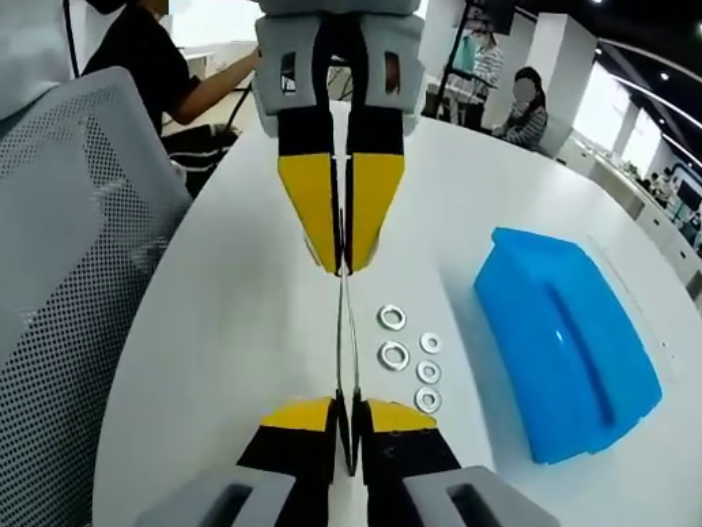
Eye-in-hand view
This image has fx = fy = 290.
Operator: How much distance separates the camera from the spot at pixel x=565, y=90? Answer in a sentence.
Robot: The distance from the camera to the spot at pixel x=565, y=90 is 263.6 cm.
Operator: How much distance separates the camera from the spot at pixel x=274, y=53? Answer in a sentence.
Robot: The distance from the camera to the spot at pixel x=274, y=53 is 10.1 cm.
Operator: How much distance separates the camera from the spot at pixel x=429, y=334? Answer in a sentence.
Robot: The distance from the camera to the spot at pixel x=429, y=334 is 17.8 cm.
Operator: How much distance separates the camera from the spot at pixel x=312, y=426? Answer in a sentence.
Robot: The distance from the camera to the spot at pixel x=312, y=426 is 8.0 cm.
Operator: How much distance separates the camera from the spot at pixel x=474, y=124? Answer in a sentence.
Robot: The distance from the camera to the spot at pixel x=474, y=124 is 208.2 cm.
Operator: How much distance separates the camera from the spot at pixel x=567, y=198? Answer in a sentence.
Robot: The distance from the camera to the spot at pixel x=567, y=198 is 48.3 cm.
